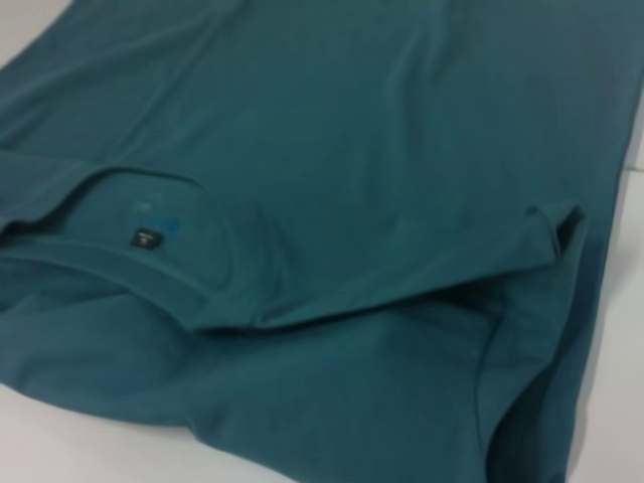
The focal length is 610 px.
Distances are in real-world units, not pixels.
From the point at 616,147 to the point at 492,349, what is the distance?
157 mm

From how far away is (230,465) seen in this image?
0.288 m

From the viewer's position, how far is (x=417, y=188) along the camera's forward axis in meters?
0.374

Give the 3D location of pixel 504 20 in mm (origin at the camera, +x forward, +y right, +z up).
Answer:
(462, 132, 167)

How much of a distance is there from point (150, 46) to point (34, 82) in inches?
4.07

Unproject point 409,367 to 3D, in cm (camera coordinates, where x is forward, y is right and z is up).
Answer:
(29.2, 3.8, -6.0)

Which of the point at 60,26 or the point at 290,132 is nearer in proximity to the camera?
the point at 290,132

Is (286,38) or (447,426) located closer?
(447,426)

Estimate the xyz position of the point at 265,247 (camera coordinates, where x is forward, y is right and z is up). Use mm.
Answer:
(367, -38, -2)

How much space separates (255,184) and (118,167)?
108mm

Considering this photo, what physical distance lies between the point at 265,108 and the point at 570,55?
21.7 centimetres

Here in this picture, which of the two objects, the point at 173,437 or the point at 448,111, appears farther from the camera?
the point at 448,111

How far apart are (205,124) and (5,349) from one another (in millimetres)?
204

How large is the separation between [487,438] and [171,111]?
33.6cm

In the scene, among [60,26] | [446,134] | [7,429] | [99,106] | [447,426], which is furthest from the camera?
[60,26]

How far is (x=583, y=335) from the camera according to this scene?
0.294 meters

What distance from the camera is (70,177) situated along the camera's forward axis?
44.5cm

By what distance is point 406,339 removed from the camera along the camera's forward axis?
0.988 feet

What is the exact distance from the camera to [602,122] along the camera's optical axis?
1.243 ft

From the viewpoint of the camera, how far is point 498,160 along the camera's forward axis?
1.233 feet

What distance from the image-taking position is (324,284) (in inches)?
13.39

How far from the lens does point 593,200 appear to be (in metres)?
0.343

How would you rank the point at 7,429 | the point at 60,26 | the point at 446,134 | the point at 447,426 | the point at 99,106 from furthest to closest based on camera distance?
the point at 60,26, the point at 99,106, the point at 446,134, the point at 7,429, the point at 447,426
